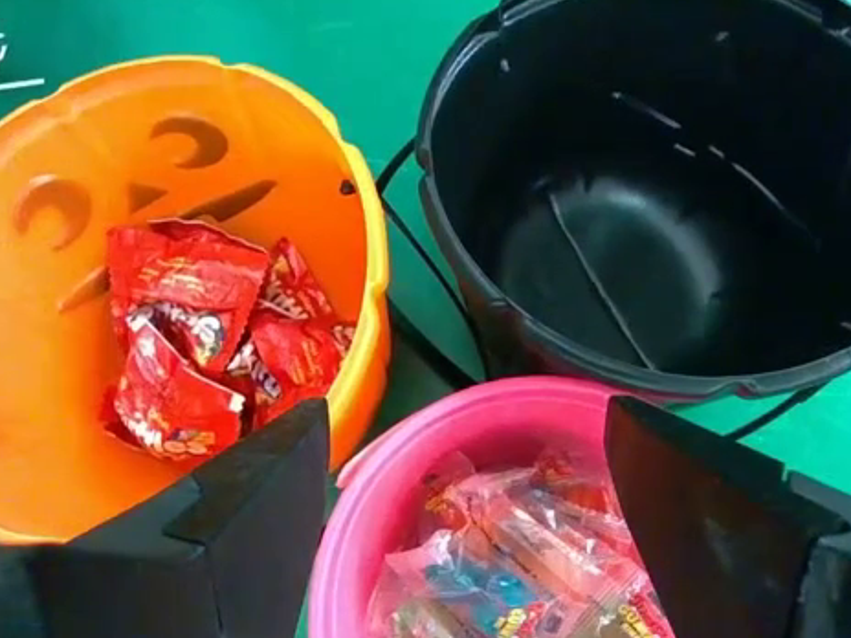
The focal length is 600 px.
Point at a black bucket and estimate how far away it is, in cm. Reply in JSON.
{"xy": [697, 182], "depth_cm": 30.9}
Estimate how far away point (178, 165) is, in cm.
27.2
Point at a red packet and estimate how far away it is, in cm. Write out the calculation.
Position in the image: (176, 409)
Edges: (136, 442), (194, 371)
Size in pixels = sqrt((194 - 136)**2 + (442 - 371)**2) = 92 px
True size ~ 4.2 cm
Distance from the camera = focal length * true size / size in pixels = 600 * 4.2 / 92 = 27.4 cm
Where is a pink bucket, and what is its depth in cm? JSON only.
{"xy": [514, 417], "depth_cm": 21.1}
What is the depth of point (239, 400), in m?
0.26
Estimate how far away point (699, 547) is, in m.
0.08
